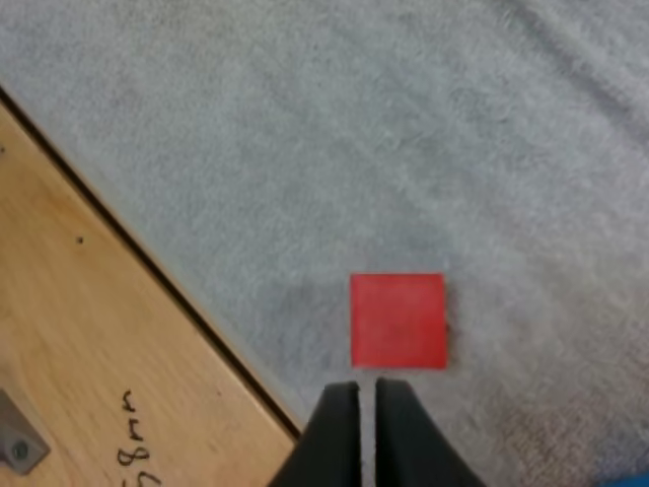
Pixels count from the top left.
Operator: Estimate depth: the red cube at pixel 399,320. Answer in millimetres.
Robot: The depth is 249 millimetres.
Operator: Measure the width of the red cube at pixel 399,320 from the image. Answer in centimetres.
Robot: Approximately 3.9 centimetres.
